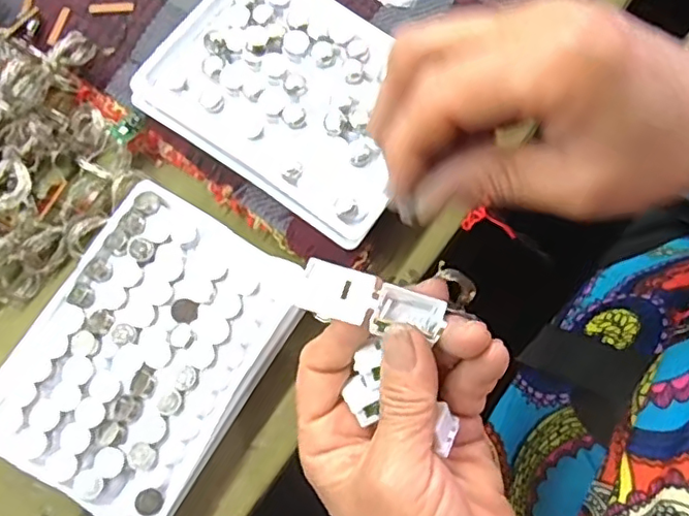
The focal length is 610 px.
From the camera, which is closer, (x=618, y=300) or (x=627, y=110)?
(x=627, y=110)

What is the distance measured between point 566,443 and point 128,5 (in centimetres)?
32.8

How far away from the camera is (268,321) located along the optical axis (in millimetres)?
269

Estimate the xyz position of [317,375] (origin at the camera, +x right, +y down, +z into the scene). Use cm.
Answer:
(-1.0, 4.7, 24.2)

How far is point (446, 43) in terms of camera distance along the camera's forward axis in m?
0.189

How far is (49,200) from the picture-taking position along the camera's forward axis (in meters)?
0.289

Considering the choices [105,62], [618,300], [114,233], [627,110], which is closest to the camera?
[627,110]

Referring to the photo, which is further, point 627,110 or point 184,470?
point 184,470

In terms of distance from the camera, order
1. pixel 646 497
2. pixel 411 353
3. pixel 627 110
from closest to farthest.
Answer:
pixel 627 110, pixel 411 353, pixel 646 497

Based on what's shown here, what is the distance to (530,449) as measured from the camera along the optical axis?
35.1 cm

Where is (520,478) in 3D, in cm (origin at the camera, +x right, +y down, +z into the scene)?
(10.3, 13.0, 35.0)

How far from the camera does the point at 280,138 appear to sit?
282 millimetres

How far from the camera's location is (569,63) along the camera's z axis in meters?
0.165

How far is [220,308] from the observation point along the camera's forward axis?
266 mm

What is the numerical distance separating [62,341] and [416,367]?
15.5cm

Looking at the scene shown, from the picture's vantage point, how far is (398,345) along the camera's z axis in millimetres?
216

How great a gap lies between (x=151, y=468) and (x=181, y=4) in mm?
224

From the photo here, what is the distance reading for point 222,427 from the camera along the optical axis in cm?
26.9

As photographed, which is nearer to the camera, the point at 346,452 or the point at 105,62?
the point at 346,452

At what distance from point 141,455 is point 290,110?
0.163 m

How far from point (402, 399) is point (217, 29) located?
0.194 meters

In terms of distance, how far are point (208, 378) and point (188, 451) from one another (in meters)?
0.032

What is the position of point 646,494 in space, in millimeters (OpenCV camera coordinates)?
(125, 98, 243)
